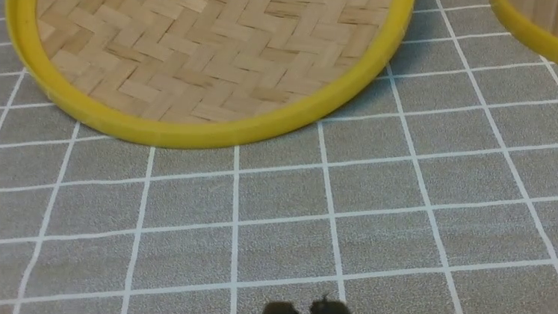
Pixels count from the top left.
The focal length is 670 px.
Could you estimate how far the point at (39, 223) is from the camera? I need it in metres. roughly 0.339 m
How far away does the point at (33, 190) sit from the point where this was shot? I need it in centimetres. roughly 36.0 cm
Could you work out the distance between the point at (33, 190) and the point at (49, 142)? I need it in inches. roughly 1.6 in
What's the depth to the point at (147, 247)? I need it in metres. roughly 0.321 m
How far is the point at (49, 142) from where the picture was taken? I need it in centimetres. roughly 39.2 cm
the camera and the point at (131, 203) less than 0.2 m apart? no
